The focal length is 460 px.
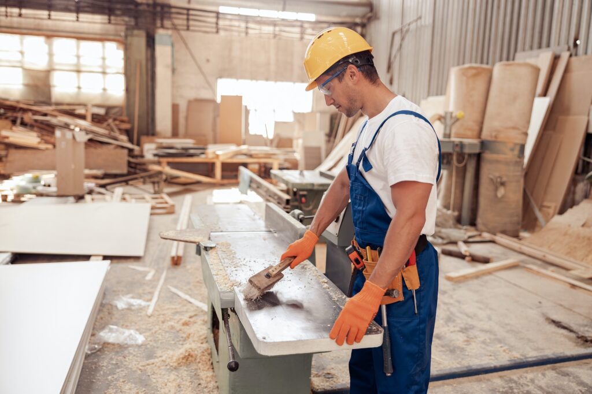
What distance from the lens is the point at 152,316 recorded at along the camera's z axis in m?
3.26

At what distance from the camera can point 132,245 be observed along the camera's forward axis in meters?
4.52

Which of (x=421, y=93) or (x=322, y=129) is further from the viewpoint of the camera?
(x=322, y=129)

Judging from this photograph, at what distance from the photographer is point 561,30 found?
5656 millimetres

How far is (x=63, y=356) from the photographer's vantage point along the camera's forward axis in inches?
83.7

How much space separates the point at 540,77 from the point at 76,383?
597 cm

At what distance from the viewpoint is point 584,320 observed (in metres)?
3.39

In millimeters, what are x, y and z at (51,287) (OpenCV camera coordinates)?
(-1530, 567, 2871)

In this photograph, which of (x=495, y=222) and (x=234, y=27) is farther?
(x=234, y=27)

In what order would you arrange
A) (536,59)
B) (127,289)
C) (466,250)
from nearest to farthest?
1. (127,289)
2. (466,250)
3. (536,59)

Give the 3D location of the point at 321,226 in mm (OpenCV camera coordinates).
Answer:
(116, 134, 2061)

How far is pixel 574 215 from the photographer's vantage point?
512 centimetres

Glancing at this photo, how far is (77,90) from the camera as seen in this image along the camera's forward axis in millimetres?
10133

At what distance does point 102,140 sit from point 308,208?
6.17 meters

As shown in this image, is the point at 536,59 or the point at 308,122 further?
the point at 308,122

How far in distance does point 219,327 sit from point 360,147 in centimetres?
110

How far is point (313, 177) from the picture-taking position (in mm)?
5113

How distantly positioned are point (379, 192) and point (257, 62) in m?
10.0

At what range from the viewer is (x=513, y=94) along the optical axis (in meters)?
5.45

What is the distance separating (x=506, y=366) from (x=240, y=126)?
28.8ft

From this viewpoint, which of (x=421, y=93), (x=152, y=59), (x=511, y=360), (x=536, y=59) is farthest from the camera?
(x=152, y=59)

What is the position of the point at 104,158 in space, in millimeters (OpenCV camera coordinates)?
(-3913, -799, 9391)

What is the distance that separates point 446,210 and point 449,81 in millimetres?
1867
